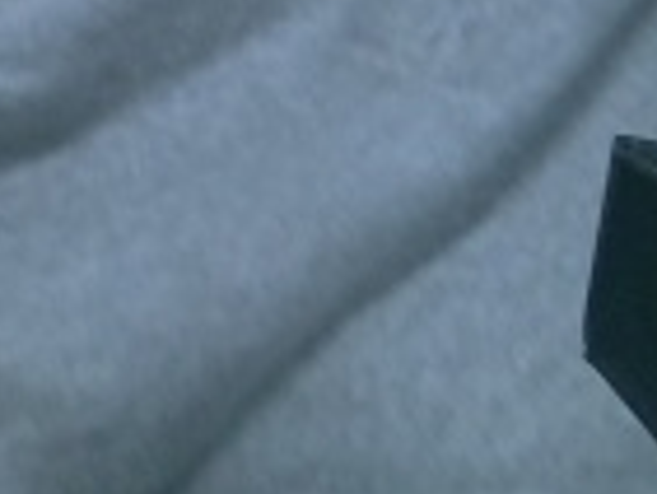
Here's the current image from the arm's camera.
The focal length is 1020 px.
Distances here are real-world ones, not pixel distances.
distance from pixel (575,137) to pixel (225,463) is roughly 100 mm
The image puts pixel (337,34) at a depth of 207 mm.
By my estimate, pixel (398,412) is 188 mm from the camera.
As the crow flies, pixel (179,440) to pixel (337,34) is 88 mm.
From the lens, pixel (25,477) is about 150 mm away.
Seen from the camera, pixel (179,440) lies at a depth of 169 mm.
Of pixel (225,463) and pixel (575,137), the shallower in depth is pixel (225,463).
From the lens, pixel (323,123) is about 200 mm away.
